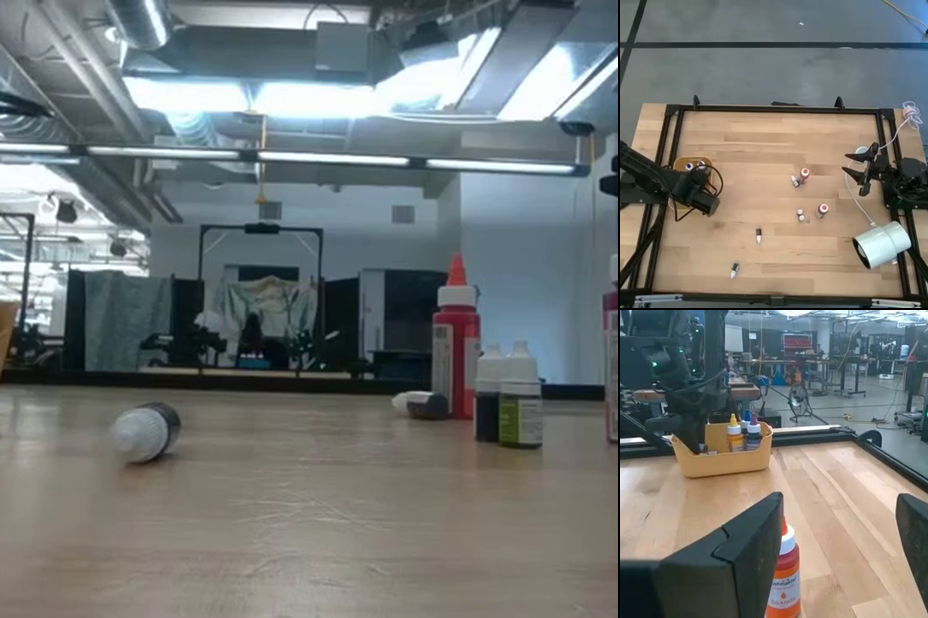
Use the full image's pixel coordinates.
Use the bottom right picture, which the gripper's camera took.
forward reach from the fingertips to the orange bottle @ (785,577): 9.5 cm
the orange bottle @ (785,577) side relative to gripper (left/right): Left
